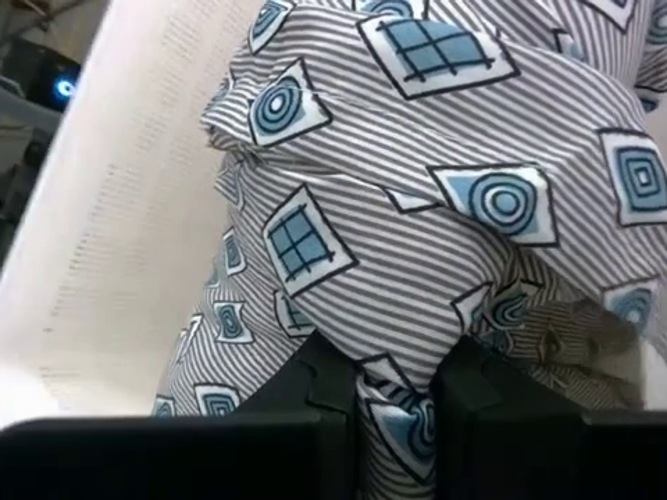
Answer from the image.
- Between the grey cloth at (x=396, y=393) and the basket at (x=84, y=235), how much farther out is the latter?
- 16.1 cm
- Please tell me the depth of the spot at (x=592, y=35) as seen from the camera.
- 9.0 cm
- Say the depth of the spot at (x=392, y=109).
- 8.6 cm
- What's the depth to the spot at (x=25, y=372)?
- 22.8 cm
